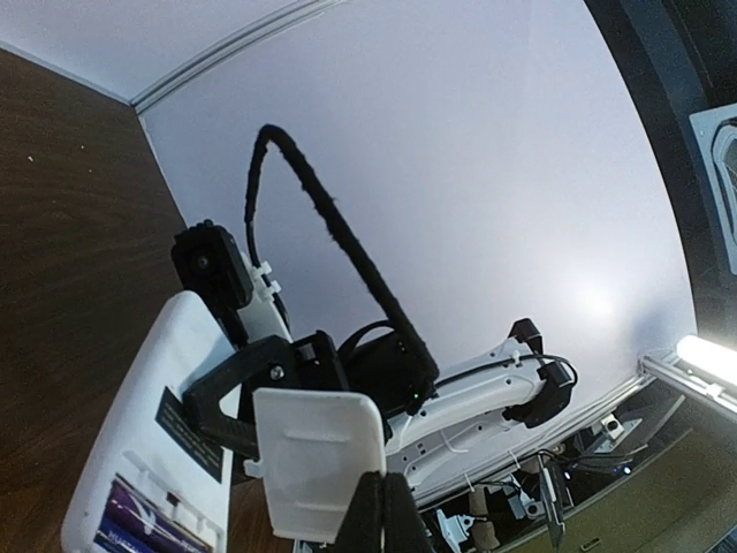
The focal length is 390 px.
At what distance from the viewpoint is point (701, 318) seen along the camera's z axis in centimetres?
202.9

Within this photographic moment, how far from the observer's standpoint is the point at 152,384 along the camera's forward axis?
10.9 centimetres

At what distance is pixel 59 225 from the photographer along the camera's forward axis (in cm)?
28.9

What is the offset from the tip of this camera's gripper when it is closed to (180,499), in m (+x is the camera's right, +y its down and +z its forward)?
(-0.061, 0.011, 0.002)

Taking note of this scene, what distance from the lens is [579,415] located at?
30.64 inches

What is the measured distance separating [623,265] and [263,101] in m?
0.814

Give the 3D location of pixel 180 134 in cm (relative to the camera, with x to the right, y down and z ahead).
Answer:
(-37.7, -29.3, 63.4)

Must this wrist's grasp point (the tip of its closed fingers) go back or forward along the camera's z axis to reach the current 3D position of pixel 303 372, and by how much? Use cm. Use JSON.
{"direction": "forward", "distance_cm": 11.3}

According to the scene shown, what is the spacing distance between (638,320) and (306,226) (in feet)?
2.493

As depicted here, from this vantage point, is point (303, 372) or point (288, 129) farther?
point (288, 129)

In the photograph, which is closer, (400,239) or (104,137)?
(104,137)

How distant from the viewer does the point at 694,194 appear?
5.881ft

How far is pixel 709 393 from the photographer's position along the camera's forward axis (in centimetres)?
53.1

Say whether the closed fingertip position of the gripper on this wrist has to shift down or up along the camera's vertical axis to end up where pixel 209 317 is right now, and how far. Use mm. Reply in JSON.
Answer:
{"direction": "up", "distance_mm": 39}

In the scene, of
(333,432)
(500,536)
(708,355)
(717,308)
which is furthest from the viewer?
(717,308)

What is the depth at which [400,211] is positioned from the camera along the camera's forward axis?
2.260ft

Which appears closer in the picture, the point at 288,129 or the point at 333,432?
the point at 333,432

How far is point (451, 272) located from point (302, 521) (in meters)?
0.648

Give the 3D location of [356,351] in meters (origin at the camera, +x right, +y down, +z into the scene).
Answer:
(-0.016, 0.045, 0.275)

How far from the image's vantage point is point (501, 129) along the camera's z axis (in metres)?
0.678

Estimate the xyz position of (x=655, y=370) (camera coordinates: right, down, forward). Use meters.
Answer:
(0.620, 0.183, 0.702)

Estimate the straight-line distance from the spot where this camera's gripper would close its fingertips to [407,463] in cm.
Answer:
43.7

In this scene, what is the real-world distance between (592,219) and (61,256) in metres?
0.872

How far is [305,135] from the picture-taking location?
0.655 m

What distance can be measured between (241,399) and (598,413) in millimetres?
854

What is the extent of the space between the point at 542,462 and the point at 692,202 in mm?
2151

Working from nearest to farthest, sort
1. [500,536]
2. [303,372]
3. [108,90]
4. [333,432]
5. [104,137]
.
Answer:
1. [333,432]
2. [303,372]
3. [104,137]
4. [108,90]
5. [500,536]
